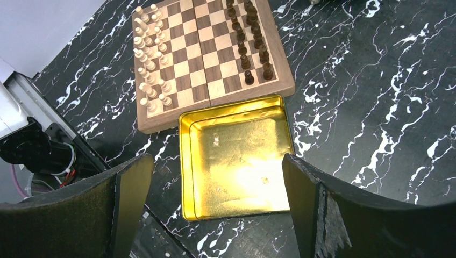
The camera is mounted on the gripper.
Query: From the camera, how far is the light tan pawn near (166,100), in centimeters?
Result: ~41.0 cm
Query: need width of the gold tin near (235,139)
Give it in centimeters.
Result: ~17.6 cm
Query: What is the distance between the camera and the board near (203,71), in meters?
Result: ~0.426 m
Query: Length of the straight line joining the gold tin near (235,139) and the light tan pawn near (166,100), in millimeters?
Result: ~138 mm
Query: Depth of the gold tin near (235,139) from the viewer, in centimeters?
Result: ~39.6 cm
